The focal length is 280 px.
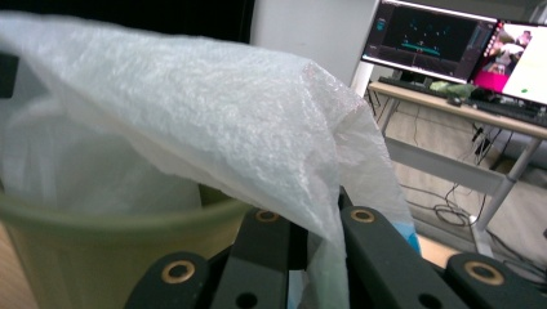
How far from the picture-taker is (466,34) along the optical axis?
4.823 ft

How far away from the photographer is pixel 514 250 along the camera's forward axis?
5.341ft

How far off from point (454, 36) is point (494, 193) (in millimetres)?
941

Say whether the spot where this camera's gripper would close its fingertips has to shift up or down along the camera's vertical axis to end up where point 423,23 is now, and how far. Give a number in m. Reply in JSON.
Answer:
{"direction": "up", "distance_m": 0.721}

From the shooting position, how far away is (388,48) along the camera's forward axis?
63.88 inches

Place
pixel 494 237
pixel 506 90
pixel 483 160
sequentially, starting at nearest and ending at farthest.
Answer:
pixel 506 90
pixel 494 237
pixel 483 160

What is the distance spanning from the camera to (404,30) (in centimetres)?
156.3

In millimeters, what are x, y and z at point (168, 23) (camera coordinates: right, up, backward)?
(-481, 602, -1287)

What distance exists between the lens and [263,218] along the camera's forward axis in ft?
0.246

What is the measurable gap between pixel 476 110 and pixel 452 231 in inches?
30.27

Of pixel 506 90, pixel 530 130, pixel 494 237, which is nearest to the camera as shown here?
pixel 530 130

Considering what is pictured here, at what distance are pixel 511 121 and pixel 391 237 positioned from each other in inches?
65.04

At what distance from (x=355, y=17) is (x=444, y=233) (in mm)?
1371

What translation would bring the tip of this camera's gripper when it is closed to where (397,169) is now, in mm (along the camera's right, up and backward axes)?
(1051, -122, -2259)

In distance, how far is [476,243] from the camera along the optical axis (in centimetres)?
160.1

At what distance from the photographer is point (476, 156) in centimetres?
308.0

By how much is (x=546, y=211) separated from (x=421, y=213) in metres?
1.215

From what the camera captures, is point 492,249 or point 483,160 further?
point 483,160

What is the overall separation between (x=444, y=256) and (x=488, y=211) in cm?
156.9

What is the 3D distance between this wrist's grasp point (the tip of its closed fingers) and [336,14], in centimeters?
173.3

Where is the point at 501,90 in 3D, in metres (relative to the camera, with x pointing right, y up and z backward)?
(1.192, 0.332, -1.453)

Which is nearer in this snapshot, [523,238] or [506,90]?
[506,90]

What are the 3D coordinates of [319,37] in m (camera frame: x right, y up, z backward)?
(0.278, 0.696, -1.673)

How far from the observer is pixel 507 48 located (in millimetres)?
1393

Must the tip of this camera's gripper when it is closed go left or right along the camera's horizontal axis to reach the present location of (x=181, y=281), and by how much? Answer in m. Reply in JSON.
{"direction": "left", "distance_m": 0.027}

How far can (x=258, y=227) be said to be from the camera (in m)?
0.071
